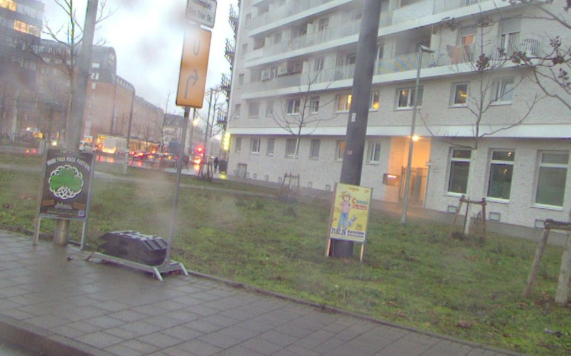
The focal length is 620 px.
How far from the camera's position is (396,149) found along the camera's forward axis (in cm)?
3727

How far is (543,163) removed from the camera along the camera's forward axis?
27667 mm

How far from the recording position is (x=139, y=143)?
6.93 metres

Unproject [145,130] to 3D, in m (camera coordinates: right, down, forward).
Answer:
(-1.62, -0.53, 6.98)

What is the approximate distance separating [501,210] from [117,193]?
62.7 feet

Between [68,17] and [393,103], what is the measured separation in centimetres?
2690

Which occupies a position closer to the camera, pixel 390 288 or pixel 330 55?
pixel 390 288

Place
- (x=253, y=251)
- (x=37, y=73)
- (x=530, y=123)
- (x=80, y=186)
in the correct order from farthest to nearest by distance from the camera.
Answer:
(x=37, y=73)
(x=530, y=123)
(x=253, y=251)
(x=80, y=186)

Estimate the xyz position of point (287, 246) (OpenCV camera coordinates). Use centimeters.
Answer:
(2, 116, 1092)

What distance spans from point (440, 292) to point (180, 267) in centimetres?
358

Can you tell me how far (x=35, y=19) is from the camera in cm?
1223

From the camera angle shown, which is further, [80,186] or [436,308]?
[80,186]

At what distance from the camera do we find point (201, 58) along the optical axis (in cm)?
716

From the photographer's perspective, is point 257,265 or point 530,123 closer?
point 257,265

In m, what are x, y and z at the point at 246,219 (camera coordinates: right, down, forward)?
(-0.96, 0.95, 14.86)

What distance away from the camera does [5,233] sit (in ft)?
27.8

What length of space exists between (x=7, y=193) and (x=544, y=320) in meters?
11.1

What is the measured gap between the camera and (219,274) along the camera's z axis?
7.91 meters

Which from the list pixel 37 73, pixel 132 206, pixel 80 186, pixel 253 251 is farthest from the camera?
pixel 37 73

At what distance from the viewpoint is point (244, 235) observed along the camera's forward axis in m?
11.9

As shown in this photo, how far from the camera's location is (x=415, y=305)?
752 cm

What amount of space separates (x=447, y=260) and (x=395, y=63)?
25830 mm

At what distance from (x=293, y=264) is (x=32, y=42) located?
729 centimetres
